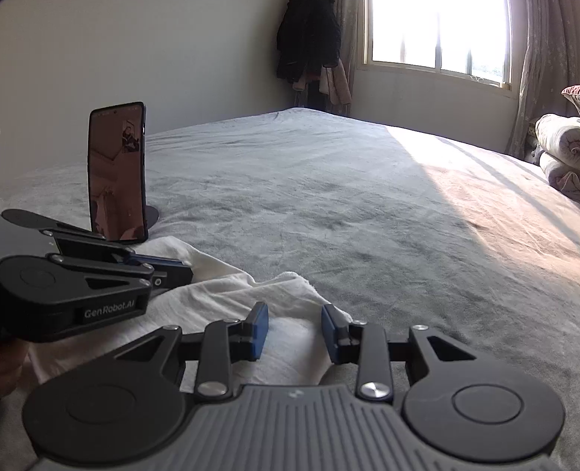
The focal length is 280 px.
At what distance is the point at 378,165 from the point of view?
0.578 m

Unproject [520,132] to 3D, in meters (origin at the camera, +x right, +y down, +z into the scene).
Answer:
(1.795, -0.824, 1.506)

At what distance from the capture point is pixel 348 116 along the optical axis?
241.6 centimetres

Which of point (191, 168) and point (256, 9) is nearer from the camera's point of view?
point (191, 168)

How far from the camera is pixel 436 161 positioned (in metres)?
0.686

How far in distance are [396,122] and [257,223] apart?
7.778ft

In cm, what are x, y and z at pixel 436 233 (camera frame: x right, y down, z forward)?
(18.2, -0.3, 31.3)

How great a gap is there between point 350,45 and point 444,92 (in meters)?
0.951

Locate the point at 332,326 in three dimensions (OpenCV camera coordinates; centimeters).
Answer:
(1.6, 3.4, 10.0)

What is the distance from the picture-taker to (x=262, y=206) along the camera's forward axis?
0.363 metres

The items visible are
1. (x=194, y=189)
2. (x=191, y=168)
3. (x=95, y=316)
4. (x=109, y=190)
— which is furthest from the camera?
(x=191, y=168)

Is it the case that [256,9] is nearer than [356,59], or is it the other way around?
[256,9]

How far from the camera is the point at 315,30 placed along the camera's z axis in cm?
190.7

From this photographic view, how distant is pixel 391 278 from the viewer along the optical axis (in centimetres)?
23.6

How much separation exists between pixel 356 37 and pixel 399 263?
263.3cm

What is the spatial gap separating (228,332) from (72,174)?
72.9cm

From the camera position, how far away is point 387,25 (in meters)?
1.965

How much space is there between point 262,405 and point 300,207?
12.66 inches

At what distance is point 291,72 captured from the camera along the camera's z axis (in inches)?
84.05

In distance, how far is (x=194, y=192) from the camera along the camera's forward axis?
404mm

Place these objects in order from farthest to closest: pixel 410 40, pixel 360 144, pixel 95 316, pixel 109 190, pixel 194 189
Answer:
pixel 410 40
pixel 360 144
pixel 194 189
pixel 109 190
pixel 95 316

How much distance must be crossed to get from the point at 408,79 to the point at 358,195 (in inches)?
89.92

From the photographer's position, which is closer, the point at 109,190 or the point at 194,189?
the point at 109,190
